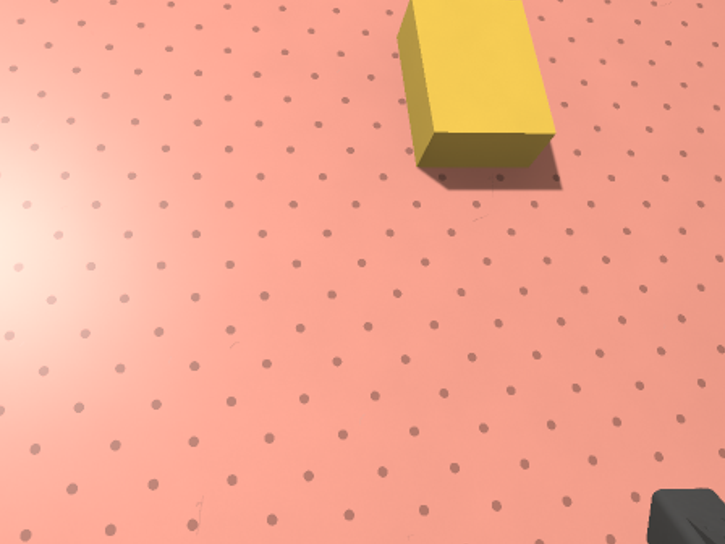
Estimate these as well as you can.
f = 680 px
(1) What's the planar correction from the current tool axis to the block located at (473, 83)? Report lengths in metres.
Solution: 0.061 right, 0.055 up
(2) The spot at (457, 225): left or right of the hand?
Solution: right
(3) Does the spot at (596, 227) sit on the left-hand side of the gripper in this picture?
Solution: no
